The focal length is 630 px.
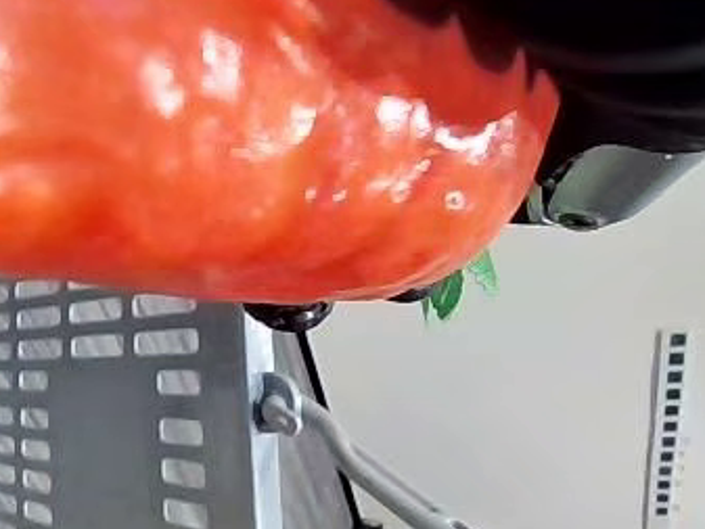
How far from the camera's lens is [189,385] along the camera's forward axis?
196mm

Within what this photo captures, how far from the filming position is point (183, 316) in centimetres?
18.8

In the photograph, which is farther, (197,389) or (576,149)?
(197,389)

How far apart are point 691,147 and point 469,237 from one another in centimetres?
4.1

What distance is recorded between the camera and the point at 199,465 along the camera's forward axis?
19.5 cm

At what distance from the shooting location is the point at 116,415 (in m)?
0.22

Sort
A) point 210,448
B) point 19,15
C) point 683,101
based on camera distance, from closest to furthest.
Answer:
point 19,15
point 683,101
point 210,448

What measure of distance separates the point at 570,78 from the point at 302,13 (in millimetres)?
34

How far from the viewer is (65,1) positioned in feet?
0.16

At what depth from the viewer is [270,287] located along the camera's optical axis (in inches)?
3.06

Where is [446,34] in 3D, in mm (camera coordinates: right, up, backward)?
(10, 25, -67)

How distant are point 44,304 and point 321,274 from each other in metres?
0.19

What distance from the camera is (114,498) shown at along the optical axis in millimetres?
221

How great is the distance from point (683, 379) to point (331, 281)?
1933 millimetres

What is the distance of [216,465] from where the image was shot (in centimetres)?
19.1

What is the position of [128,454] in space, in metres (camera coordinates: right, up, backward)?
(-0.075, -0.064, -0.214)

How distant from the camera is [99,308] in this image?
0.22m

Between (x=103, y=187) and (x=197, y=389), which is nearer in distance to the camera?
(x=103, y=187)

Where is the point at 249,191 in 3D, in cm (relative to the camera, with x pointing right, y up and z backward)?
(-1.0, 0.7, -6.2)

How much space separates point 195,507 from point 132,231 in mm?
158

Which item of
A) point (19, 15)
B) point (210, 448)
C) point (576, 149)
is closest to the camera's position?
point (19, 15)

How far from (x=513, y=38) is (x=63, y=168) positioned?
0.160 ft
